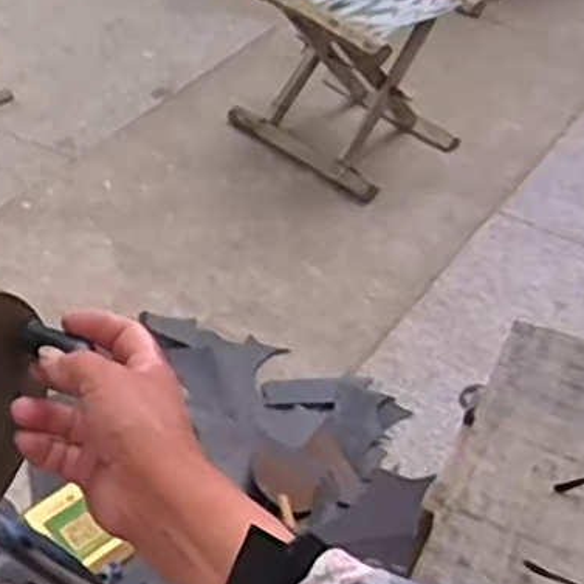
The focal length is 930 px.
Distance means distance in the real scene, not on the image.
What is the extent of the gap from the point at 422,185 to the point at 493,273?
0.211 meters

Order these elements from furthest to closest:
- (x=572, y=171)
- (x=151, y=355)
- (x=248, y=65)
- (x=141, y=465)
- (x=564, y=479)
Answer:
(x=248, y=65) > (x=572, y=171) > (x=564, y=479) > (x=151, y=355) > (x=141, y=465)

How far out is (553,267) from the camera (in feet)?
4.171

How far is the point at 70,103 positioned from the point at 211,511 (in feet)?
4.281

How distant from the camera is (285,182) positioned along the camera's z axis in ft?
4.584

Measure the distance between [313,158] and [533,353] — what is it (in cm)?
61.8

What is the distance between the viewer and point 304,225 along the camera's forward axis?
1.338m

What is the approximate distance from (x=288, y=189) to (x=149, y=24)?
21.76 inches

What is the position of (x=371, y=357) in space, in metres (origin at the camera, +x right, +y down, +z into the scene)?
(0.095, 0.080, 1.174)

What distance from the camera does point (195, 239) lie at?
1.306 m

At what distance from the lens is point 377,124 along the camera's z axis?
1.431m

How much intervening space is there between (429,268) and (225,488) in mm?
908

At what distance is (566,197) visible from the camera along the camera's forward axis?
1355 millimetres

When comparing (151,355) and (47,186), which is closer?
(151,355)

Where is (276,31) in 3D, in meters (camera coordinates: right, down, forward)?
(-0.029, -0.463, 1.659)

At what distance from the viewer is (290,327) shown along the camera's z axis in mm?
1190

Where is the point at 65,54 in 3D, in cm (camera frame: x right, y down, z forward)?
(-42.9, -45.1, 172.4)

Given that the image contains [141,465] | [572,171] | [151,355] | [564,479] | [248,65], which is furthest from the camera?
[248,65]

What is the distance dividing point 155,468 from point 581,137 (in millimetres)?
1157

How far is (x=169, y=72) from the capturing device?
5.256 feet

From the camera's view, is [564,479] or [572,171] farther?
[572,171]

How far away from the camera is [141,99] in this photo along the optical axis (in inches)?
61.70

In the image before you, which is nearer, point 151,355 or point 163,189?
point 151,355
